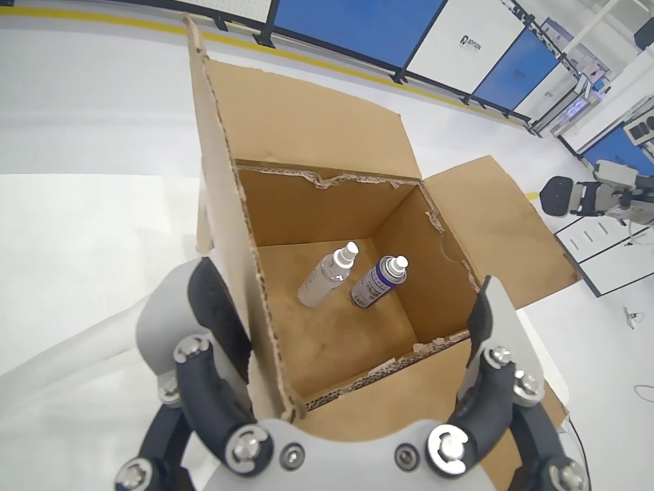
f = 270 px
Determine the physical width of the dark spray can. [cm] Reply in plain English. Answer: Maybe 3.9 centimeters.
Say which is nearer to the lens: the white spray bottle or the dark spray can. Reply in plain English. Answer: Going with the white spray bottle.
